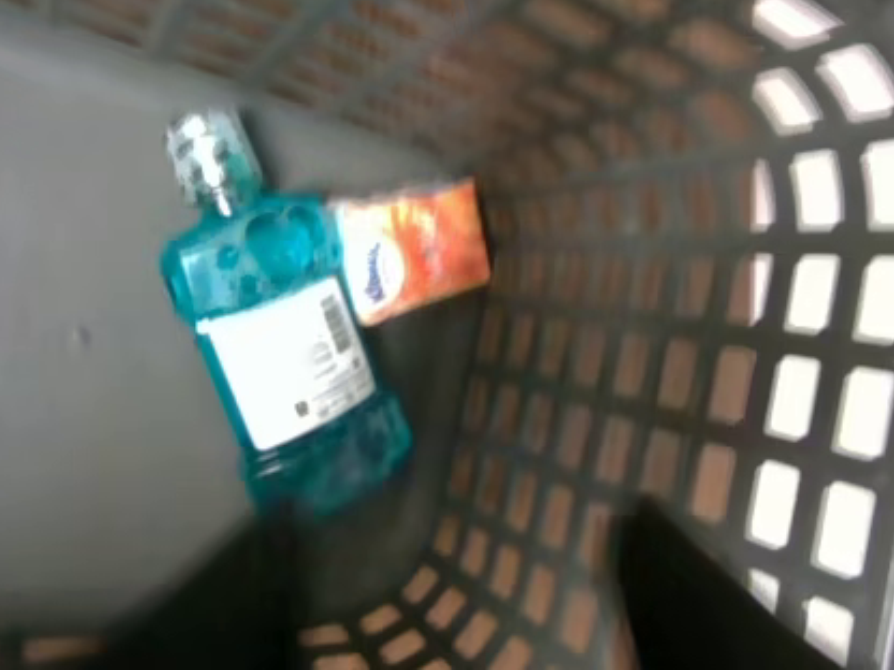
[request] Can you tell me whether the orange-and-white packet is more than 100 mm from the gripper's fingertips in a straight line?
[reply] yes
[request] In the camera image, which side of the blue mouthwash bottle is the gripper on: left or right?
[reply] right
[request] Would the gripper fingertips overshoot the blue mouthwash bottle given a forward move of 120 mm?
[reply] no
